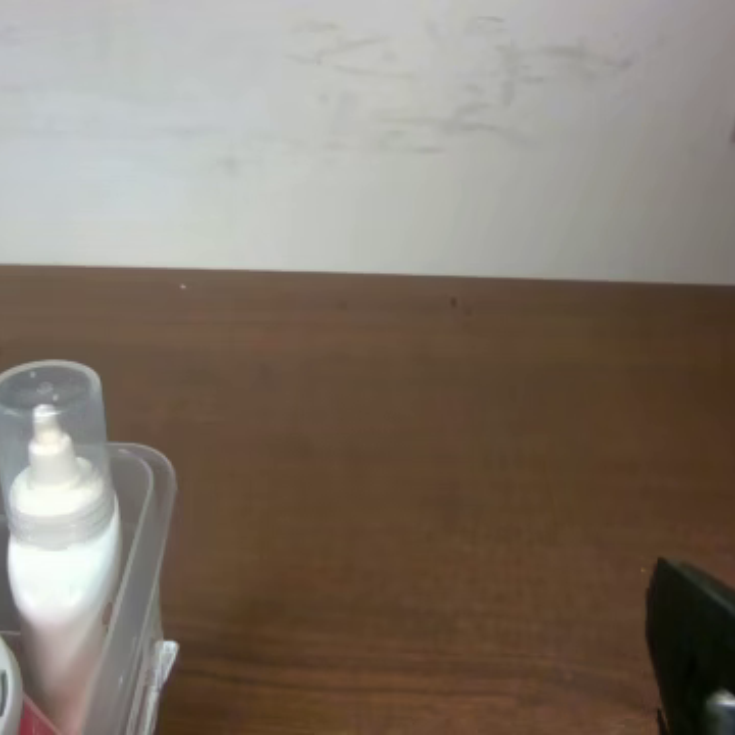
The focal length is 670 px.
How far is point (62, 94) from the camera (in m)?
0.562
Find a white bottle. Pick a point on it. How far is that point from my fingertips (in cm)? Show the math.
Where the fingertips would meet: at (274, 608), depth ≈ 9.5 cm
White bottle: at (66, 542), depth ≈ 18.5 cm
Ahead = object depth − fingertip depth = 18.5 − 9.5 = 9.0 cm
Right of the fingertips ≈ -5.8 cm
Down from the fingertips ≈ 1.5 cm
Straight-line distance = √(ahead² + right² + down²) = √(9.0² + (-5.8)² + 1.5²) = 10.8 cm
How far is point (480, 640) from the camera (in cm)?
28.1
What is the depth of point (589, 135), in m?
0.554
